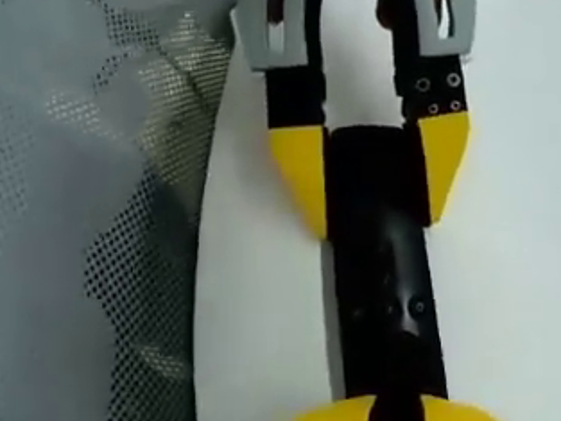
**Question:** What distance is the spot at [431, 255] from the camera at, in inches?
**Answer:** It's 5.8 in away.

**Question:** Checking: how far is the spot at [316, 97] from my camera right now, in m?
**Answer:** That's 0.133 m.

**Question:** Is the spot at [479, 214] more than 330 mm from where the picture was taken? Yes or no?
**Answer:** No.

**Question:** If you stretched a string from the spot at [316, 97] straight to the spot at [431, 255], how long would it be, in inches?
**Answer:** About 3.1 in, straight-line.

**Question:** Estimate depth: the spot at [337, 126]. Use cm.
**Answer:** About 18.2 cm.

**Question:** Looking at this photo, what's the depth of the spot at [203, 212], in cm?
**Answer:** The camera is 17.5 cm from the spot at [203, 212].

